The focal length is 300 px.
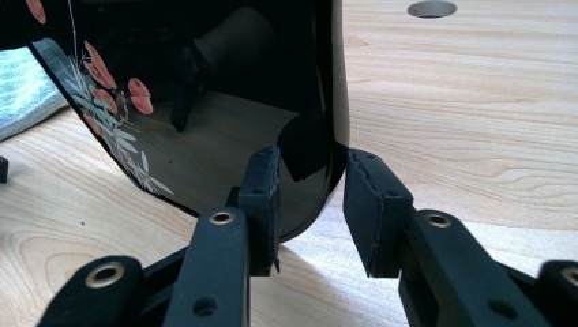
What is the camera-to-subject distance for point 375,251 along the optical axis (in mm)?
78

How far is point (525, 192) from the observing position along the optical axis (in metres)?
0.156

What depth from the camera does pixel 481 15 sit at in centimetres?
29.3

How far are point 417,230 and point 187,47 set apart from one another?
0.088 m

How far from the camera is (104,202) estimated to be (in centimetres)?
20.2

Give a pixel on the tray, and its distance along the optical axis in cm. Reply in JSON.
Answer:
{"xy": [225, 102], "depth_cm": 10.3}

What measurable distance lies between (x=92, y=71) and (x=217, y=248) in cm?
13.6

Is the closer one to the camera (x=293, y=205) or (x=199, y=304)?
(x=199, y=304)

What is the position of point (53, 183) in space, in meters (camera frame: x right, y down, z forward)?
(-0.179, 0.015, 0.224)

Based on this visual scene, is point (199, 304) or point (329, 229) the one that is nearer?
point (199, 304)

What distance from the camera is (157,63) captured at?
0.362 feet

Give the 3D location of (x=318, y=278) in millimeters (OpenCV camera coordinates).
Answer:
(14, 56, 143)

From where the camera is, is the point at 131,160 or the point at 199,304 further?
the point at 131,160

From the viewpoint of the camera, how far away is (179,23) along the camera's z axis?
93 mm

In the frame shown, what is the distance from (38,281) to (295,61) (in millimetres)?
193

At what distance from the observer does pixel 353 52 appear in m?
0.284

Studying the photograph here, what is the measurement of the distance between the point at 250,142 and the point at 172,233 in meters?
0.098

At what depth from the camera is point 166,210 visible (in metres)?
0.188
